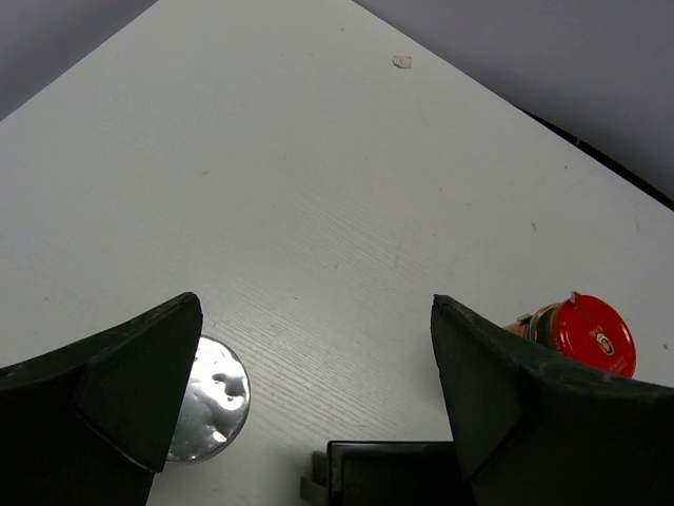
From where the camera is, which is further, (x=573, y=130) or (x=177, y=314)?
(x=573, y=130)

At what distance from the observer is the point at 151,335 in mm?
109

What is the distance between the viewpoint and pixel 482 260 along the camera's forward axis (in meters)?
0.450

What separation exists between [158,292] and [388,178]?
0.262 metres

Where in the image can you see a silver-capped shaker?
(212, 399)

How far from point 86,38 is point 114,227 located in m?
0.226

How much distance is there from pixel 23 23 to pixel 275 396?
1.338 feet

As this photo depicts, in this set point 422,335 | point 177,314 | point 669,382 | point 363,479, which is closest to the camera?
point 177,314

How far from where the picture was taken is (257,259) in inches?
14.90

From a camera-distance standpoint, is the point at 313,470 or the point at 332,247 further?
the point at 332,247

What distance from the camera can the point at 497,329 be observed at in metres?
0.106

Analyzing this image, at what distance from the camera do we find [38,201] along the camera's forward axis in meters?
0.344

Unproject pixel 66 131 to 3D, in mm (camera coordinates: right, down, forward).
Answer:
(-240, -115, 375)

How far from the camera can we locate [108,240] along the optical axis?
1.142 feet

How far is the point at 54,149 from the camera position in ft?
1.196

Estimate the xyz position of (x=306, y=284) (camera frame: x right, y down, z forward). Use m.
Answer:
(-0.020, 0.025, 0.383)

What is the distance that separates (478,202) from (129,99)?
1.279ft

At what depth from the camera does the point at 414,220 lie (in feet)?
1.456
